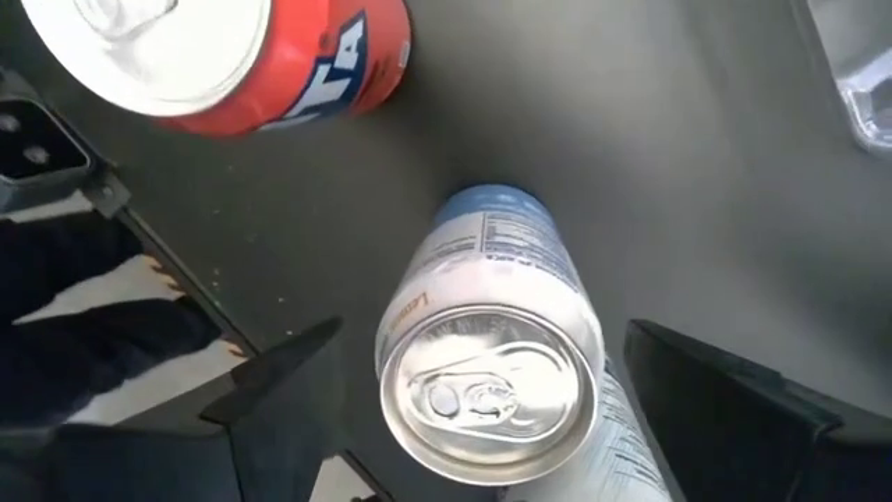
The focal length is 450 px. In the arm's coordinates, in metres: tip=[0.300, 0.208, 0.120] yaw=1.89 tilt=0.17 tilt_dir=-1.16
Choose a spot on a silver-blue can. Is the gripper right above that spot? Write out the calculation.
Silver-blue can: pixel (491, 366)
Where the gripper would land: (492, 324)
Error right in the image ≈ 0.000 m
Error up in the image ≈ -0.012 m
Image right, in the arm's axes = (cos(yaw), sin(yaw)) = (cos(1.89), sin(1.89)) = (-0.314, 0.949)
Image up, in the arm's axes = (-sin(yaw), cos(yaw)) = (-0.949, -0.314)
Move = error right · image right + error up · image up = 0.000 · (-0.314, 0.949) + (-0.012) · (-0.949, -0.314) = (0.011, 0.004) m
Target = tip + move = (0.300, 0.208) + (0.011, 0.004) = (0.311, 0.212) m
Length of the move = √(0.011² + 0.004²) = 0.012 m
Lined up (within 0.02 m)? 0.012 < 0.02, so yes
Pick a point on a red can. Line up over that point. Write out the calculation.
Red can: pixel (230, 57)
Where the gripper would land: (492, 324)
Error right in the image ≈ -0.056 m
Error up in the image ≈ 0.062 m
Image right, in the arm's axes = (cos(yaw), sin(yaw)) = (cos(1.89), sin(1.89)) = (-0.314, 0.949)
Image up, in the arm's axes = (-sin(yaw), cos(yaw)) = (-0.949, -0.314)
Move = error right · image right + error up · image up = -0.056 · (-0.314, 0.949) + 0.062 · (-0.949, -0.314) = (-0.041, -0.073) m
Target = tip + move = (0.300, 0.208) + (-0.041, -0.073) = (0.259, 0.135) m
Length of the move = √((-0.041)² + (-0.073)²) = 0.084 m
Lined up before the move (within 0.02 m)? 0.084 ≥ 0.02, so no
